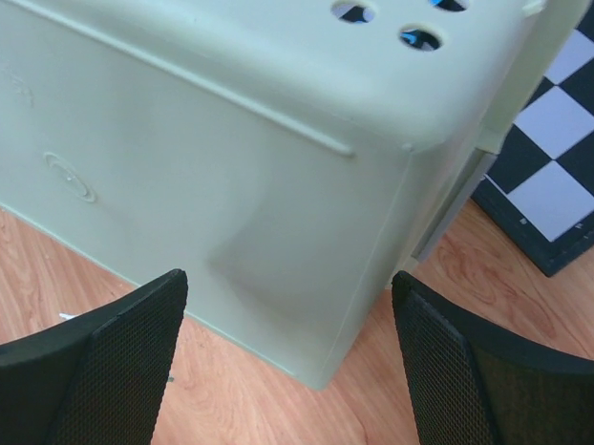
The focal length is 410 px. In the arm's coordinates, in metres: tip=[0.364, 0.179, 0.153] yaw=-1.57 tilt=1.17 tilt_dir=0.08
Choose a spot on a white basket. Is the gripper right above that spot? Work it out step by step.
White basket: at (233, 140)
Where the gripper would land: (288, 280)
Gap right in the image ≈ 0.000 m
Gap up in the image ≈ 0.023 m
Image right, in the arm's axes = (cos(yaw), sin(yaw)) = (cos(-1.57), sin(-1.57)) = (0.001, -1.000)
Image up, in the arm's axes = (-sin(yaw), cos(yaw)) = (1.000, 0.001)
Move = gap right × image right + gap up × image up = 0.000 × (0.001, -1.000) + 0.023 × (1.000, 0.001) = (0.023, 0.000) m
Goal = tip + move = (0.364, 0.179) + (0.023, 0.000) = (0.387, 0.179) m
Length of the move = √(0.023² + 0.000²) = 0.023 m
Lined up (within 0.02 m)? 0.023 ≥ 0.02, so no
